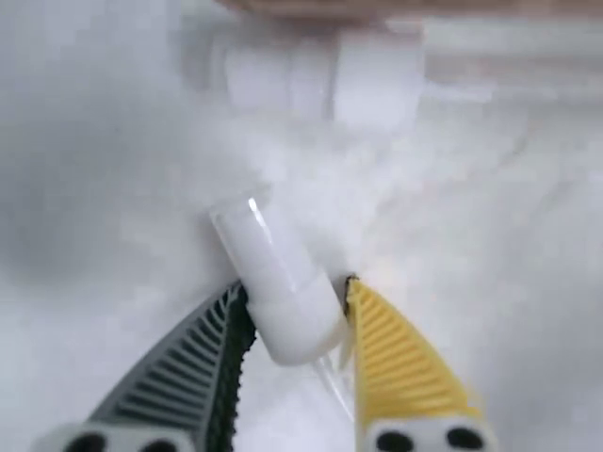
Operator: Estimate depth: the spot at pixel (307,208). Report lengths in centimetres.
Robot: 14.1 cm
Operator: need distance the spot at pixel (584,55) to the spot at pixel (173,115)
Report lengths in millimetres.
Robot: 122 mm
